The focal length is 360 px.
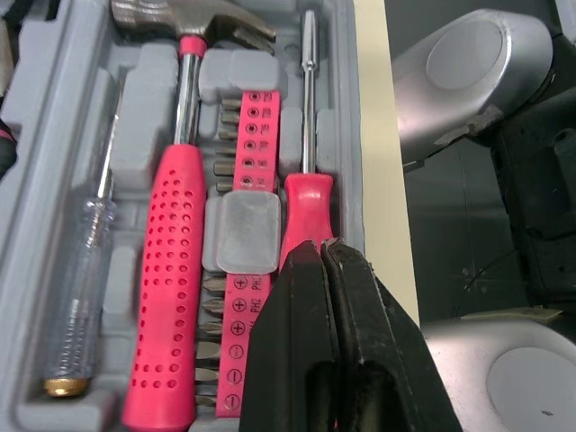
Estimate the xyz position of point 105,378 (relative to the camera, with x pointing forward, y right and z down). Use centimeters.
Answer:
(11.0, -5.7, 5.0)

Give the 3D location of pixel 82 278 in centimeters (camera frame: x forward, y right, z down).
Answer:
(11.2, -6.5, 1.9)

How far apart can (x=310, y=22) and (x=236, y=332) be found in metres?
0.13

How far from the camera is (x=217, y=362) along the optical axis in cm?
11.5

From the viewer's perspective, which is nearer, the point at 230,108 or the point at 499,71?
the point at 230,108

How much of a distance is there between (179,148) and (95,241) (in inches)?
1.69

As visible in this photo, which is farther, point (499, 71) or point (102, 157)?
point (499, 71)

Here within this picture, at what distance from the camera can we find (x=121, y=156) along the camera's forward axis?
0.405ft

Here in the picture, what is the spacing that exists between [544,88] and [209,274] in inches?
10.44

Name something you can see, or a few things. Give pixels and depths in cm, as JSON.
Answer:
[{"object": "pink screwdriver handle", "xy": [306, 211], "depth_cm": 12.3}]

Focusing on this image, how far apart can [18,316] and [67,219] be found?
3.2 cm

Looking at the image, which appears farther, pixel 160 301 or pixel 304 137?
pixel 304 137

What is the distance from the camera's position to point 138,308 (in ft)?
0.38

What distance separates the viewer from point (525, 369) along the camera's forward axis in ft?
0.71

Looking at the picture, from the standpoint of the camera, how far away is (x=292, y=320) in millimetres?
62

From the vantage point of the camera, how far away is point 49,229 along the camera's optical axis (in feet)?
0.37

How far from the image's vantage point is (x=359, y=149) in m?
0.13

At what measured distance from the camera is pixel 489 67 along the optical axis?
252 millimetres
